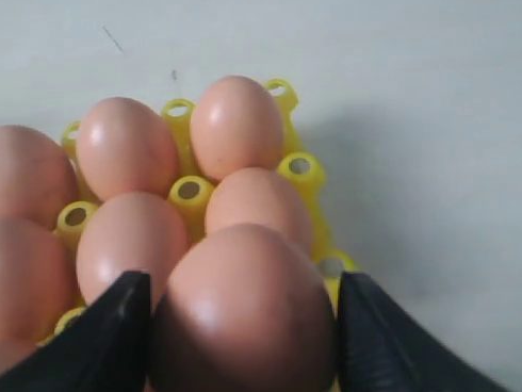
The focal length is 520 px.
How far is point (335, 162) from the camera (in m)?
0.276
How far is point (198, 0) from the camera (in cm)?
35.4
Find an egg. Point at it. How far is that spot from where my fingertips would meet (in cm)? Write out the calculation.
Where the fingertips would meet: at (247, 309), depth ≈ 12.0 cm
Egg: at (243, 354), depth ≈ 9.8 cm
Forward = object depth − fingertip depth = 9.8 − 12.0 = -2.2 cm
Right of the fingertips ≈ -0.1 cm
Down from the fingertips ≈ 0.2 cm
Distance = √(forward² + right² + down²) = √((-2.2)² + (-0.1)² + 0.2²) = 2.2 cm
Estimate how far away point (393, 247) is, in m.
0.248
